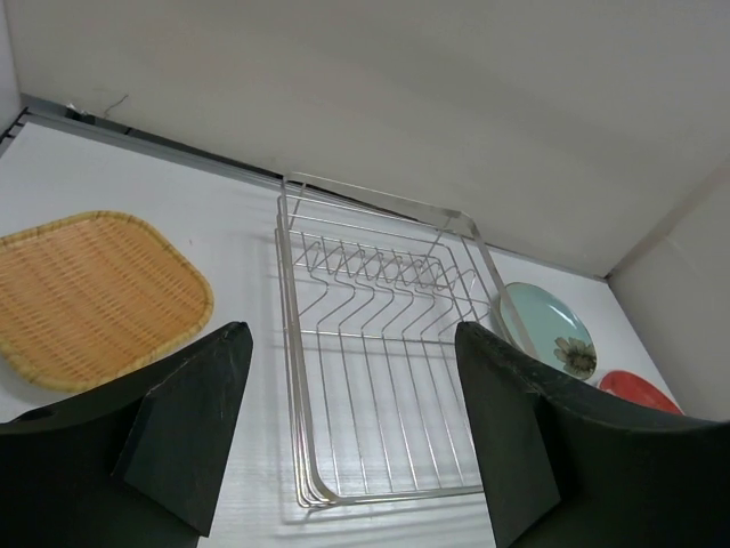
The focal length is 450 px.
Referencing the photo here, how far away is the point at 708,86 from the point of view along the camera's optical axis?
717mm

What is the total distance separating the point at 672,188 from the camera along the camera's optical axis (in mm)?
875

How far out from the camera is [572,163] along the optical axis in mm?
796

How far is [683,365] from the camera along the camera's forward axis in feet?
2.844

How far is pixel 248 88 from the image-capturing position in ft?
2.047

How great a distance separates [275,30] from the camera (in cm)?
57.3

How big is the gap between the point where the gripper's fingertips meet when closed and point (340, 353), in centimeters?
41.8

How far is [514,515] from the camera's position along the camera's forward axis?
93mm

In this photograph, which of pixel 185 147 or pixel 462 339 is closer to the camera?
pixel 462 339

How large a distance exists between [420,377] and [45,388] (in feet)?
1.338

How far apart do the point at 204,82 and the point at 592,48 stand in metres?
0.558

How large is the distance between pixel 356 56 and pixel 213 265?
1.126 ft

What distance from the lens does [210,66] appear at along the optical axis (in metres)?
0.595

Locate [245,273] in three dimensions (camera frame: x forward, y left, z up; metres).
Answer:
(0.575, 0.158, 0.009)

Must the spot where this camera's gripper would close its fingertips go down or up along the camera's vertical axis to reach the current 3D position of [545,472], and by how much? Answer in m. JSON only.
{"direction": "down", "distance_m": 0.017}

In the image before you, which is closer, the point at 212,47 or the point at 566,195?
the point at 212,47

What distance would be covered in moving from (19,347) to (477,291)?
625 mm

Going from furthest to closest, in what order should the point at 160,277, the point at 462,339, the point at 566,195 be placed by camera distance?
the point at 566,195 > the point at 160,277 > the point at 462,339

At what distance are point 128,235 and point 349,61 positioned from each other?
0.370 m

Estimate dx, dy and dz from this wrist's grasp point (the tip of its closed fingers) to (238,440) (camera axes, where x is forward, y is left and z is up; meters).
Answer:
(0.286, 0.121, -0.140)

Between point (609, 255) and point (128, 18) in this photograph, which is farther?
point (609, 255)

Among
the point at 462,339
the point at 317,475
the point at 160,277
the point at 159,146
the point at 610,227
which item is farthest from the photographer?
the point at 610,227

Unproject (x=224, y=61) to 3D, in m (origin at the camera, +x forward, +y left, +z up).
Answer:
(0.593, 0.193, 0.293)

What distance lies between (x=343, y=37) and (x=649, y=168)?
61.8 centimetres

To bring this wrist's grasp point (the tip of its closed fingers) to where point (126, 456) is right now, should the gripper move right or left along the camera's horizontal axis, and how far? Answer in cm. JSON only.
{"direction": "left", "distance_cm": 3.5}

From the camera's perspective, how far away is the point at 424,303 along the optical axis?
27.20 inches

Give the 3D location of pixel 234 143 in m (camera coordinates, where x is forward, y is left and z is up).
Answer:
(0.683, 0.206, 0.211)
